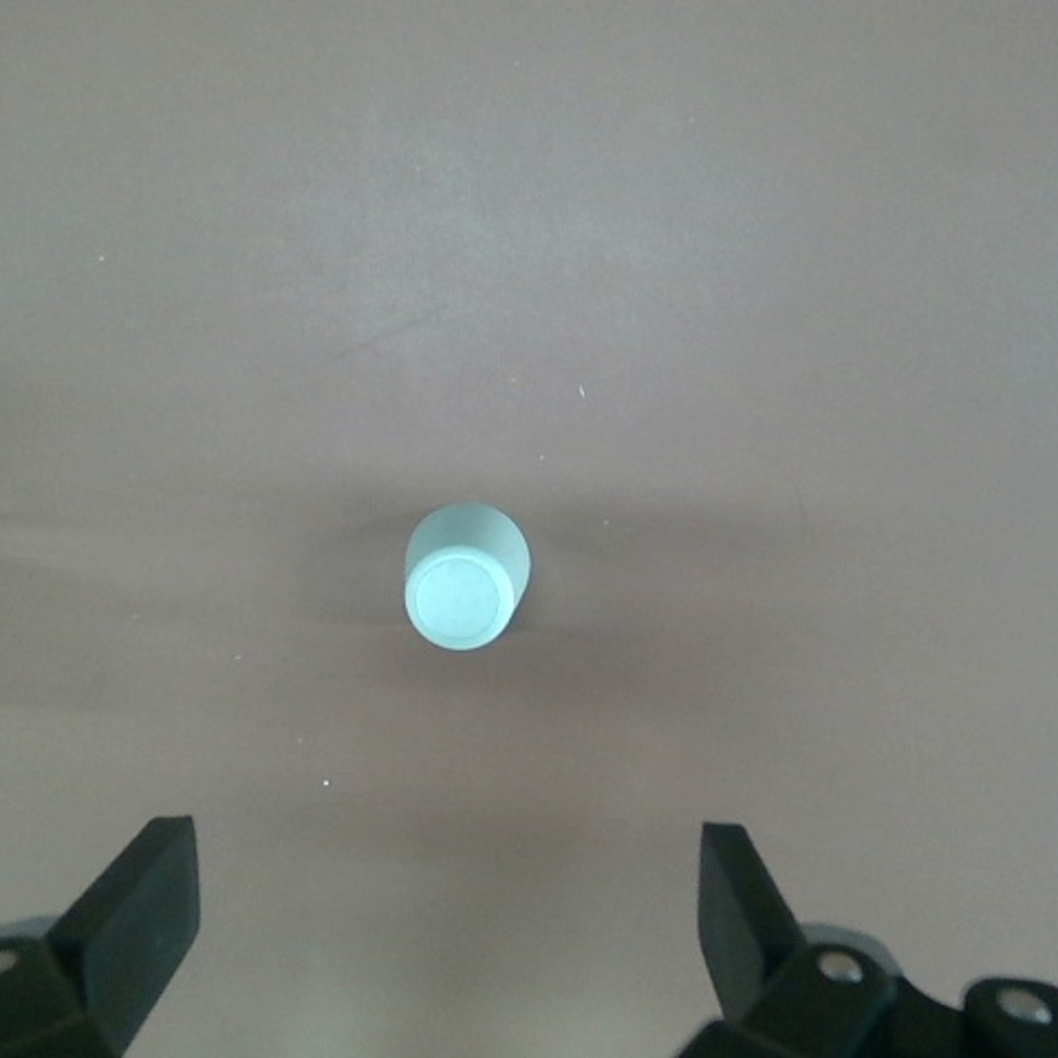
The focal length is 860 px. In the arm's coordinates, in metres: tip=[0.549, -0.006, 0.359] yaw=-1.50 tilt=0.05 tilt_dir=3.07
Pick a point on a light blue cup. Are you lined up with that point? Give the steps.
Light blue cup: pixel (468, 556)
Spot straight below the gripper: (492, 555)
Error right in the picture ≈ -0.013 m
Error up in the picture ≈ 0.001 m
Picture right, in the arm's axes = (cos(yaw), sin(yaw)) = (cos(-1.50), sin(-1.50)) = (0.071, -0.997)
Picture up, in the arm's axes = (-sin(yaw), cos(yaw)) = (0.997, 0.071)
Move = error right × picture right + error up × picture up = -0.013 × (0.071, -0.997) + 0.001 × (0.997, 0.071) = (0.000, 0.013) m
New position = tip + move = (0.549, -0.006) + (0.000, 0.013) = (0.549, 0.007) m
Distance to move = √(0.000² + 0.013²) = 0.013 m
Lined up (within 0.02 m)? 0.013 < 0.02, so yes
